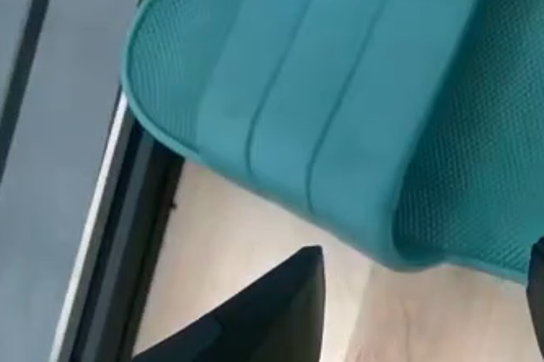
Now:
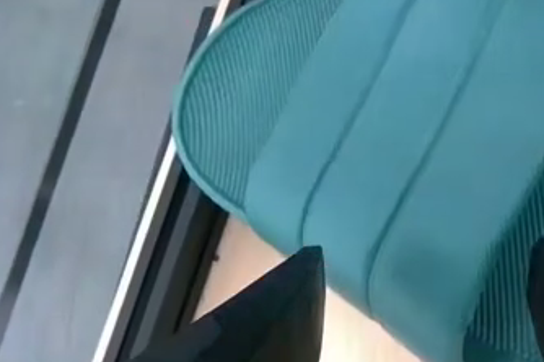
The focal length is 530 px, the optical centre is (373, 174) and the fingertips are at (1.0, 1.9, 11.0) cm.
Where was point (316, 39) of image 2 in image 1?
out of view
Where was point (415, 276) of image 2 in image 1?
[346, 174]
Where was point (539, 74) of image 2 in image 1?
out of view
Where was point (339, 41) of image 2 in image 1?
out of view
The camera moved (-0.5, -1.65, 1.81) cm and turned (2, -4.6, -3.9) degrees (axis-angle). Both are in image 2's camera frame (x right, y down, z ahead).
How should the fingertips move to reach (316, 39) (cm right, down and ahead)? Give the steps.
Same point in image 1: out of view, so can't triangulate
Depth by eye ≈ 15.0 cm
Right of the camera = (x − centre x) × depth / focal length = (316 − 373) × 15.0 / 530 = -1.6 cm
Down from the camera = (y − centre y) × depth / focal length = (39 − 174) × 15.0 / 530 = -3.8 cm
From the fingertips = (right, down, depth) − fingertips = (-1.6, -3.8, 15.0) − (1.0, 1.9, 11.0) = (-2.6, -5.7, 4.0) cm
Would closing now pinch that exact spot? no
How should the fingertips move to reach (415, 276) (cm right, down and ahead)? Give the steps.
Same point in image 1: (346, 174)
Lens distortion: small
Corrected for the turn = (346, 174) rotated by (-2, 4.6, 3.9) degrees = (388, 192)
Shift in y = 192 − 276 = -84 px
Pixels from centre = 192 − 174 = 18 px
Depth = (focal length × move down − pixels from centre × move ahead) / shift = (530 × (-1.65) − 18 × 1.81) / (-84) = (-874.5 − 32.58) / (-84) = -907.08 / (-84) = 10.8 cm
Right of the camera = (x − centre x) × depth / focal length = (415 − 373) × 10.8 / 530 = 0.9 cm
Down from the camera = (y − centre y) × depth / focal length = (276 − 174) × 10.8 / 530 = 2.1 cm
From the fingertips = (right, down, depth) − fingertips = (0.9, 2.1, 10.8) − (1.0, 1.9, 11.0) = (-0.1, 0.2, -0.2) cm
Would closing now pinch that exact spot? yes
